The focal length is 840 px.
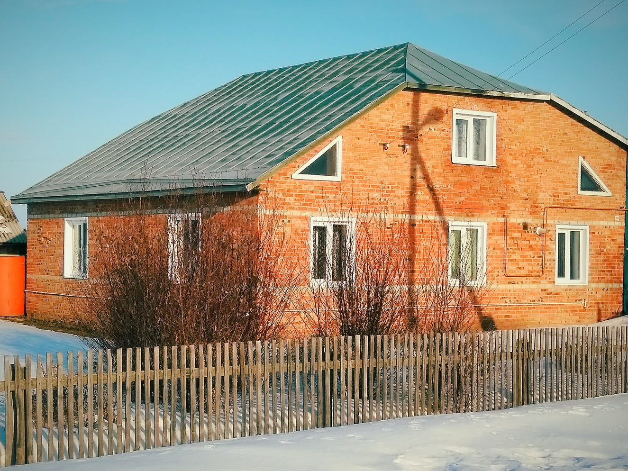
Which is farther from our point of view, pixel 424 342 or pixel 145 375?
pixel 424 342

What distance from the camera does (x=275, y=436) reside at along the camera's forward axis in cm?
978

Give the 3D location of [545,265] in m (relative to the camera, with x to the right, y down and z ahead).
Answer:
(5.85, 0.75, 21.29)

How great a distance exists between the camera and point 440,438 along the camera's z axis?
32.0ft

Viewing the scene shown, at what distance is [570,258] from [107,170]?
12775 mm

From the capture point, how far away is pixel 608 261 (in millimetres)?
22542

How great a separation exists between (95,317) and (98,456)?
218 inches

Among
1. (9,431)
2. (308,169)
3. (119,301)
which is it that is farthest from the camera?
(308,169)

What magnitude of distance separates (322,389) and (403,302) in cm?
273

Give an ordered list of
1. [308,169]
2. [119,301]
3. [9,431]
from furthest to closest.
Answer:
[308,169]
[119,301]
[9,431]

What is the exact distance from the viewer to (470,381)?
38.0 feet

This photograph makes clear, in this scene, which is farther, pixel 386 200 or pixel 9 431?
pixel 386 200

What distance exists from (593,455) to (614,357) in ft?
14.6

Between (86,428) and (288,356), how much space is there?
2.57 meters

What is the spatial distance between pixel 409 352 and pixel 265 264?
2.51 meters

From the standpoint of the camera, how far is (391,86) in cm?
1892

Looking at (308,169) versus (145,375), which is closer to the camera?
(145,375)

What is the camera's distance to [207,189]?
1744cm

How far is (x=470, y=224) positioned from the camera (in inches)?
786

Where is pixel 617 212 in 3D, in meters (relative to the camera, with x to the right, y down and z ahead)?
(8.14, -0.60, 22.70)

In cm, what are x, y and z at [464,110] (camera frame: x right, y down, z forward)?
(355, -295, 1997)

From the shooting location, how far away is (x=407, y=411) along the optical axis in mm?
11164

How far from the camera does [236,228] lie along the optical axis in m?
13.8
